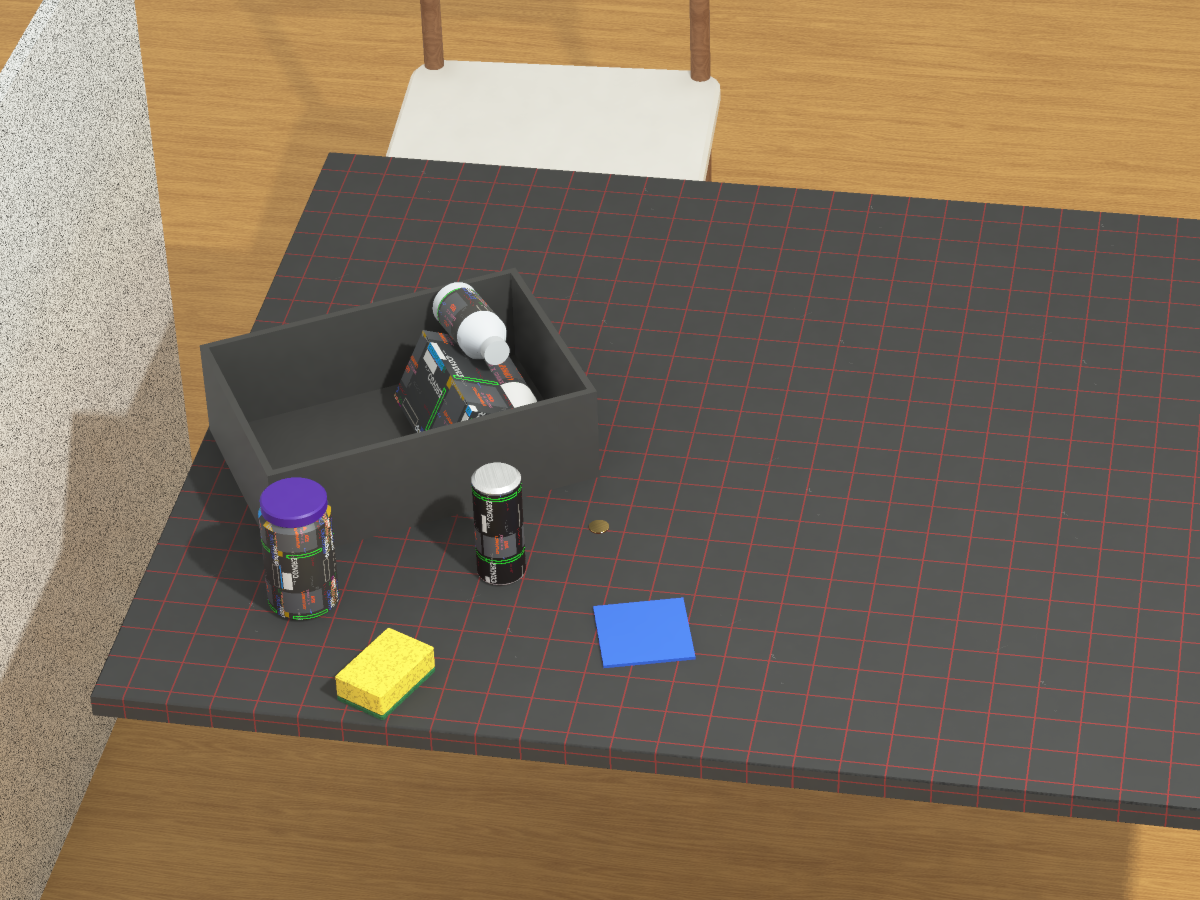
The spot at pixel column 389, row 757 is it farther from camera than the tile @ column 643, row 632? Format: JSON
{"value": true}
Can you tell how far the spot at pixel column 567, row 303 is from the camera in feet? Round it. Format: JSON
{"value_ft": 14}
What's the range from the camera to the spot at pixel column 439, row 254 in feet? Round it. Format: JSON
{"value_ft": 14}
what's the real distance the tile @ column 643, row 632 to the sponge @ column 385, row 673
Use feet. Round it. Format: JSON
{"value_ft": 1}
